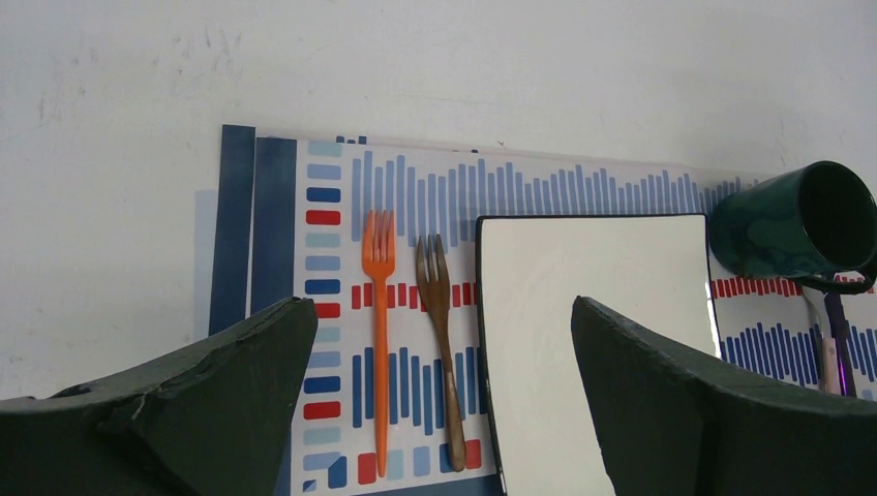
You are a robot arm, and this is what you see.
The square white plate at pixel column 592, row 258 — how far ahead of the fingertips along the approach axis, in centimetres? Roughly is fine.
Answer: 15 cm
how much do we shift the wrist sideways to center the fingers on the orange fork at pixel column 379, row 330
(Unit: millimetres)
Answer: left 45 mm
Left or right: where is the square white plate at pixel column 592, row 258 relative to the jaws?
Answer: right
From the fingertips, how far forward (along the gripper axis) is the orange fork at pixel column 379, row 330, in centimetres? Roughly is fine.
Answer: 8 cm
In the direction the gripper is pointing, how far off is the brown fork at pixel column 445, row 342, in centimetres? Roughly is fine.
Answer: 8 cm
